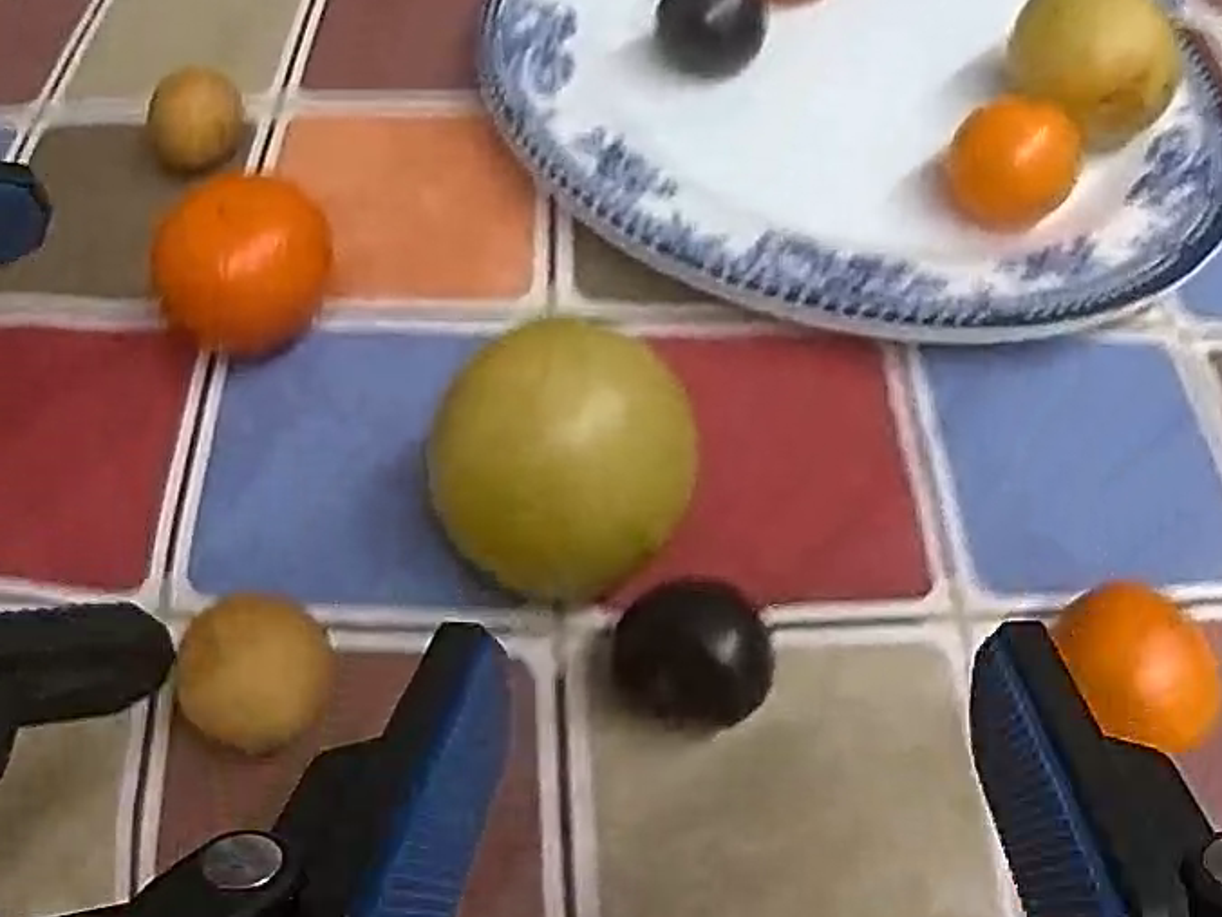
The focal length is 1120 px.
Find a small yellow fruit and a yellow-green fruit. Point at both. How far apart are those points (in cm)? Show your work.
Small yellow fruit: pixel (255, 657), depth ≈ 16.1 cm
Yellow-green fruit: pixel (557, 462), depth ≈ 17.7 cm
Difference across the image ≈ 5.7 cm
Depth difference = 17.7 − 16.1 = 1.6 cm
Total distance = √(difference across the image² + depth difference²) = √(5.7² + 1.6²) = 5.9 cm
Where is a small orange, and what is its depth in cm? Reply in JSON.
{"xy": [246, 241], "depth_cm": 20.6}
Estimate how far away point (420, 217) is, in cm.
25.7
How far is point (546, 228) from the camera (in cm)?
25.9
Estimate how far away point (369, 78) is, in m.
0.289
